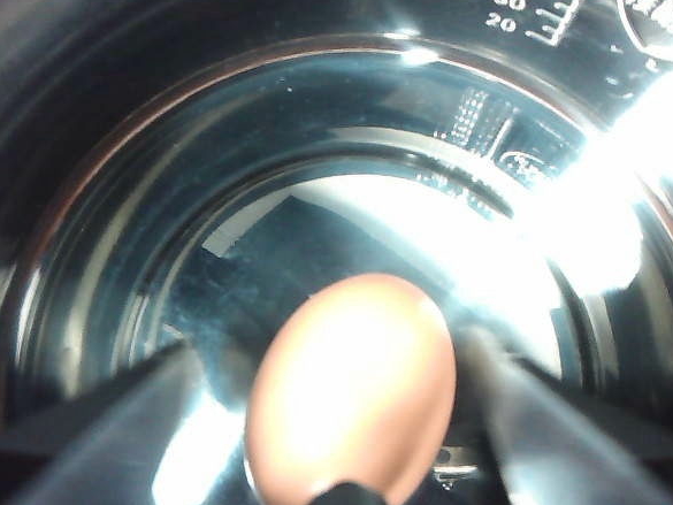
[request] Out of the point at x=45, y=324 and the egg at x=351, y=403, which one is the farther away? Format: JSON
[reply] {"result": "point at x=45, y=324"}
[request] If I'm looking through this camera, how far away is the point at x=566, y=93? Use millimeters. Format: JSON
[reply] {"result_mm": 131}
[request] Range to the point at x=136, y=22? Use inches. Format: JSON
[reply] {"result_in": 4.5}
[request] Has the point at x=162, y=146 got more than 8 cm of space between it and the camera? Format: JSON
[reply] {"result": true}
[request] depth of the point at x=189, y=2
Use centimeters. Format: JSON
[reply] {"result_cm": 11.5}
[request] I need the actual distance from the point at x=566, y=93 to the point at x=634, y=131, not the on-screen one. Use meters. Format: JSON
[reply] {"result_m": 0.019}
